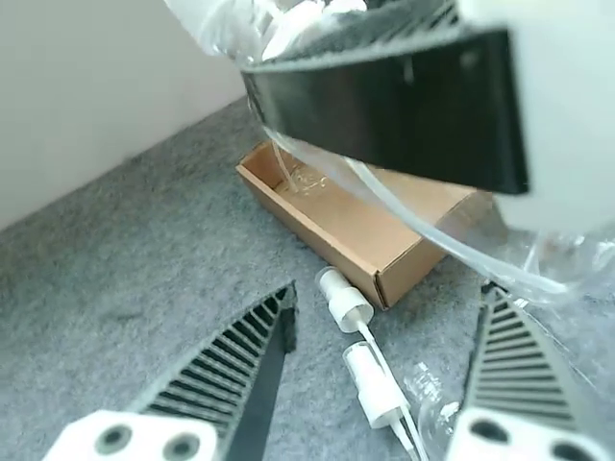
Query: Would you say the grey carpet near x=143, y=258 sits under 28 inches away from the camera? Answer yes or no.
Result: yes
Query: Estimate the camera's range to pixel x=183, y=199. (in inches)
Result: 15.4
Query: Can you estimate how far the grey carpet near x=143, y=258 is from pixel x=183, y=199 in inches?
Result: 2.6
Query: Depth reading at pixel x=183, y=62 in inches?
Result: 16.4
Query: Between pixel x=142, y=296 and pixel x=287, y=378, which is further from where the shot was taken?
Result: pixel x=142, y=296
Query: Tell me the distance between the camera and pixel x=124, y=369. (in inches)
Result: 11.8
Query: need distance pixel x=124, y=369 to pixel x=142, y=296
(in inches)
Result: 2.2
Query: Which one is farther, camera-wise: pixel x=203, y=398 or pixel x=164, y=97?
Result: pixel x=164, y=97
